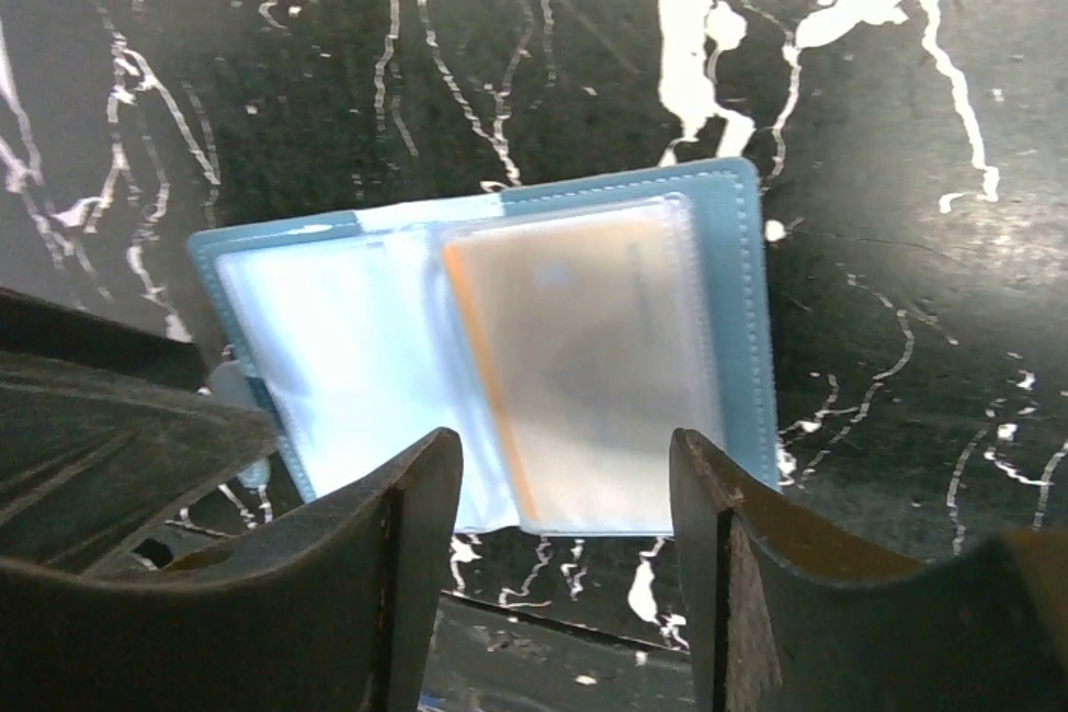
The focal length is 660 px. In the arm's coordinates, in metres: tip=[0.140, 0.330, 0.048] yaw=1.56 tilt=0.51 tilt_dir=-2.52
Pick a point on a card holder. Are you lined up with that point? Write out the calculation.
Card holder: at (538, 315)
Spot straight below the gripper: (597, 386)
Offset right in the image: about -0.016 m
Offset up in the image: about 0.019 m
Image right, in the arm's axes = (cos(yaw), sin(yaw)) = (cos(1.56), sin(1.56)) = (0.011, 1.000)
Image up, in the arm's axes = (-sin(yaw), cos(yaw)) = (-1.000, 0.011)
Move = offset right * image right + offset up * image up = -0.016 * (0.011, 1.000) + 0.019 * (-1.000, 0.011) = (-0.019, -0.016) m
Goal = tip + move = (0.140, 0.330) + (-0.019, -0.016) = (0.121, 0.314) m
Distance to move = sqrt((-0.019)^2 + (-0.016)^2) = 0.025 m
Lined up (within 0.02 m)? 0.025 >= 0.02, so no
